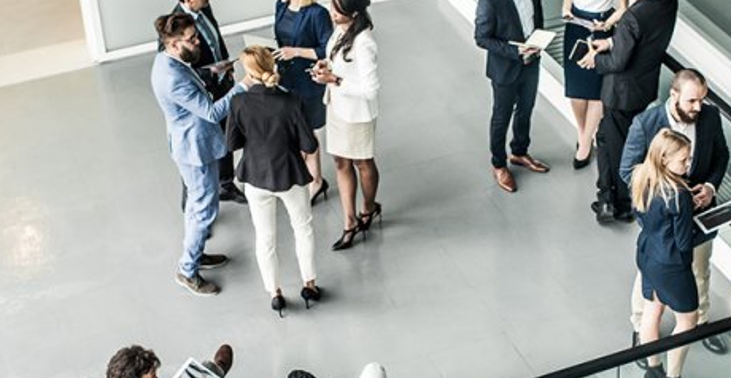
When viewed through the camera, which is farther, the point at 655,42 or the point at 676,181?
the point at 655,42

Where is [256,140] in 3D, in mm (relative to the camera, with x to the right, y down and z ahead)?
(-584, -260, 8109)

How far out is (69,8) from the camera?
1284 cm

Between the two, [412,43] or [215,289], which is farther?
[412,43]

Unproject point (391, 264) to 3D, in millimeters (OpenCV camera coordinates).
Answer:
(160, 459, 9210)

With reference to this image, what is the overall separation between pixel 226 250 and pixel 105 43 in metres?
2.94

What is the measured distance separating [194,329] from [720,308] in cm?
303

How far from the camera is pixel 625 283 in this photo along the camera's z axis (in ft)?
29.3

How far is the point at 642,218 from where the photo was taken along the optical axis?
7419 millimetres

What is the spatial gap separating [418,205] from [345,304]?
1121mm

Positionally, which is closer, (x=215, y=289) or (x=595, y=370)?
(x=595, y=370)

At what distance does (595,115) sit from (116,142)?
337 cm

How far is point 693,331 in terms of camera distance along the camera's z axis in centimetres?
689

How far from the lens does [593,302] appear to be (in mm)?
8794

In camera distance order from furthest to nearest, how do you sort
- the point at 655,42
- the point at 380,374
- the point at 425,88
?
the point at 425,88, the point at 655,42, the point at 380,374

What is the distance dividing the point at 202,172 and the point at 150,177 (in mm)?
1535

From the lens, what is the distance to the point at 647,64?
8749 mm

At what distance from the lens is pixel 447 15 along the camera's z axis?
11.9m

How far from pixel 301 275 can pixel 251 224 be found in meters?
0.66

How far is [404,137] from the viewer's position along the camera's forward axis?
34.4ft

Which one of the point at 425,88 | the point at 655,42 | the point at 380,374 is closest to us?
the point at 380,374

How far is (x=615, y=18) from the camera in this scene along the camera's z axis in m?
9.29

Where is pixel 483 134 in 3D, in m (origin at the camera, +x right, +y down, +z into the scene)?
(0.82, -0.38, 10.45)
